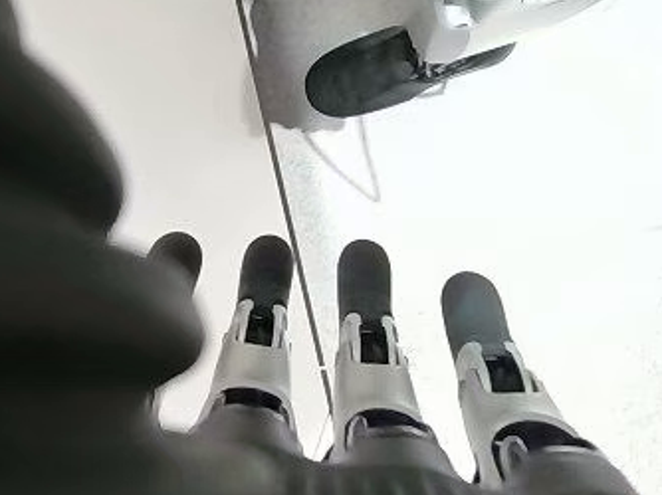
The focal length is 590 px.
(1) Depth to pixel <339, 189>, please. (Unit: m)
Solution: The distance between the lens and pixel <339, 189> is 0.613 m.
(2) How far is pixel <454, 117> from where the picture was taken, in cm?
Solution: Pixel <454, 117> appears at a camera distance of 58.6 cm.
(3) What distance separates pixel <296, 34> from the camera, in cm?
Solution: Seen from the camera, pixel <296, 34> lies at a depth of 56.7 cm.
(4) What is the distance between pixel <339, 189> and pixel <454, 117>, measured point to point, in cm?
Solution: distance from pixel <339, 189> to pixel <454, 117> is roughly 12.9 cm
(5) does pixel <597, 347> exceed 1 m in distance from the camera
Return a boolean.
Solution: false
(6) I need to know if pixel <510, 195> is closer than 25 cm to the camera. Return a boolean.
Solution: false
